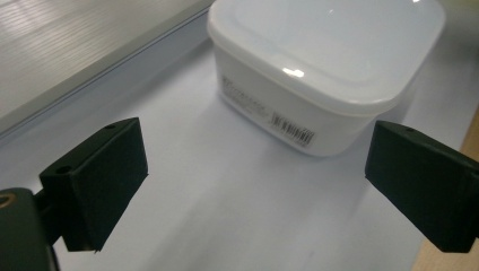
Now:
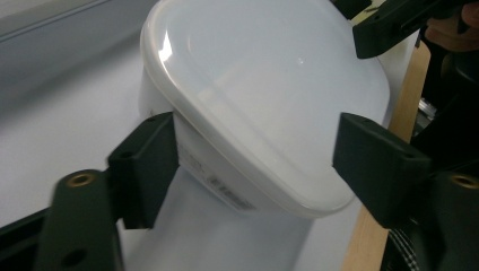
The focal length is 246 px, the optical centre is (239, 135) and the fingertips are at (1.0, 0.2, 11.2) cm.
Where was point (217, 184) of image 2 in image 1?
[279, 123]
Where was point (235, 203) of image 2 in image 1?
[299, 139]
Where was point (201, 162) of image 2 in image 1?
[263, 104]
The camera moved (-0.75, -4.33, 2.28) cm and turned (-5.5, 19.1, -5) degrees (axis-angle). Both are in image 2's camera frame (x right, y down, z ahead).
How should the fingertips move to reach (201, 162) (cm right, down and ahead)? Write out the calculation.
In image 1: (263, 104)
Lens distortion: small
With the camera's turn undone = (263, 104) rotated by (5.5, -19.1, 5) degrees = (183, 77)
Shift in y = 77 - 162 = -85 px
Pixels from centre = 77 - 135 = -58 px
Depth = (focal length * move down - pixels from centre * move ahead) / shift = (246 * (-4.33) - (-58) * 2.28) / (-85) = (-1065.18 - (-132.24)) / (-85) = -932.94 / (-85) = 11.0 cm
Right of the camera = (x - centre x) * depth / focal length = (201 - 239) * 11.0 / 246 = -1.7 cm
Down from the camera = (y - centre y) * depth / focal length = (162 - 135) * 11.0 / 246 = 1.2 cm
From the fingertips = (right, down, depth) - fingertips = (-1.7, 1.2, 11.0) - (1.0, 0.2, 11.2) = (-2.7, 1.0, -0.2) cm
Would closing now pinch that exact spot? maybe
